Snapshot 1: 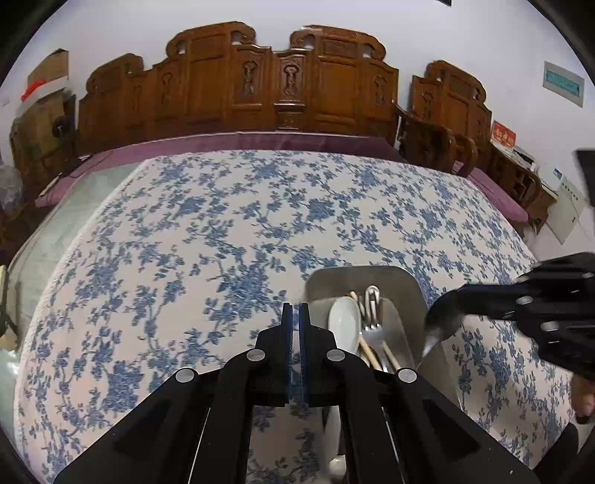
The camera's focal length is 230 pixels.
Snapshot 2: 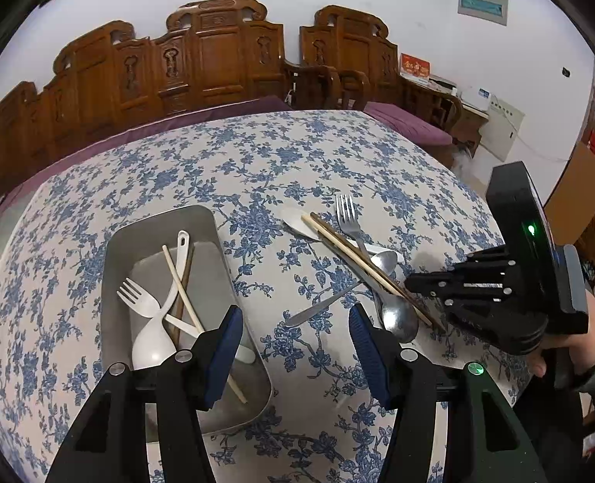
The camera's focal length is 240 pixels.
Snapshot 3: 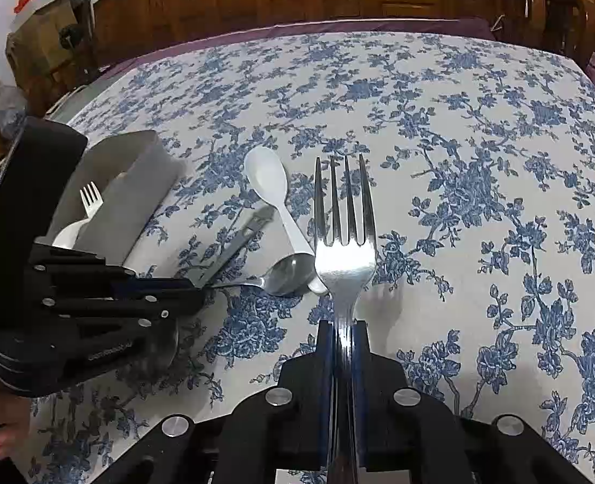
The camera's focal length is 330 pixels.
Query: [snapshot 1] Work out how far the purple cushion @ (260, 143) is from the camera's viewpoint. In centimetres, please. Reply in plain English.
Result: It's 90.8 centimeters away.
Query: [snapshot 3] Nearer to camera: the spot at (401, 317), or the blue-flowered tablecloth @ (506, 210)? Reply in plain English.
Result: The spot at (401, 317) sits closer.
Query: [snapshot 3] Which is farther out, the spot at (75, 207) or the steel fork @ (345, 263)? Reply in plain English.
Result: That's the spot at (75, 207).
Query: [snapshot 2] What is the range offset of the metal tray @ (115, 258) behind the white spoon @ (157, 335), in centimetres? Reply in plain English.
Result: 3.3 centimeters farther.
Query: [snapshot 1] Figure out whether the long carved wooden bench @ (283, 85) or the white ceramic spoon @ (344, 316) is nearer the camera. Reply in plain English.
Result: It looks like the white ceramic spoon is nearer.
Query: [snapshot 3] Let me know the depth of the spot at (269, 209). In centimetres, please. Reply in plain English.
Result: Its depth is about 27.1 centimeters.
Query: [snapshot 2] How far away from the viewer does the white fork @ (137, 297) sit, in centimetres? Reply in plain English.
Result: 19.3 centimeters from the camera.
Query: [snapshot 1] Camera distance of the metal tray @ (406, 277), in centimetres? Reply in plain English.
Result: Estimated at 22.8 centimeters.
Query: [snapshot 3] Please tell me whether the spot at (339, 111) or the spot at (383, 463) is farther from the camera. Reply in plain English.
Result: The spot at (339, 111) sits farther back.
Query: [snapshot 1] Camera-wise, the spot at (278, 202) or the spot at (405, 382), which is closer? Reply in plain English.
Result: The spot at (405, 382) is closer to the camera.
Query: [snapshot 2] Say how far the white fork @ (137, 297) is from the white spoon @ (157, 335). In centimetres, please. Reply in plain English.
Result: Best guess: 5.8 centimeters.
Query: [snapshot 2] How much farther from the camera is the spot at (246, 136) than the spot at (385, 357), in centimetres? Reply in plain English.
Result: My estimate is 41.1 centimeters.
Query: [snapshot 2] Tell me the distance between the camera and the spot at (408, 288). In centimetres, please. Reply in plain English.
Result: I'd estimate 21.8 centimeters.
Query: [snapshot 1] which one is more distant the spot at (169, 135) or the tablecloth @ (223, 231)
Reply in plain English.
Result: The spot at (169, 135) is the farther one.
